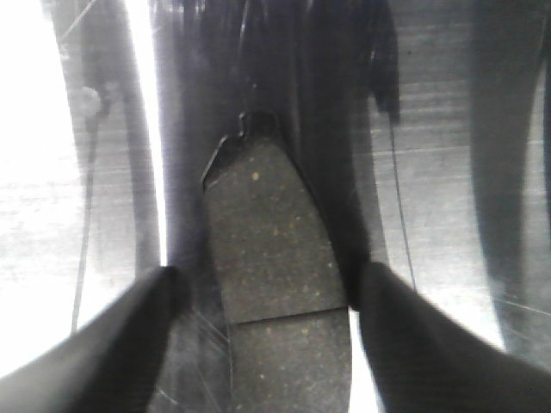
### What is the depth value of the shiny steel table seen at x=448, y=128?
About 12.3 centimeters.

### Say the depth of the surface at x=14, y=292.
Estimated at 12.8 centimeters.

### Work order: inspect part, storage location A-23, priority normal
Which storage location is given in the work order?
The storage location is A-23.

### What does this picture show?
It shows a close-up of a long, flat, speckled brownish-grey object on a shiny metal surface, with two blurry dark gripper fingers near the bottom.

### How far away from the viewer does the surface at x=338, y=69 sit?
It's about 11.9 centimeters away.

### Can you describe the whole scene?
A flat, speckled brownish-grey object with a seam across it lies on a scratched, reflective metal surface, with a dark piece at its far end. Dark reflections and bright glare run along the metal. Two out-of-focus dark gripper fingers reach in from the lower left and lower right.

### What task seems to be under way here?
The gripper seems to be lining up to grasp the flat speckled object on the metal surface.

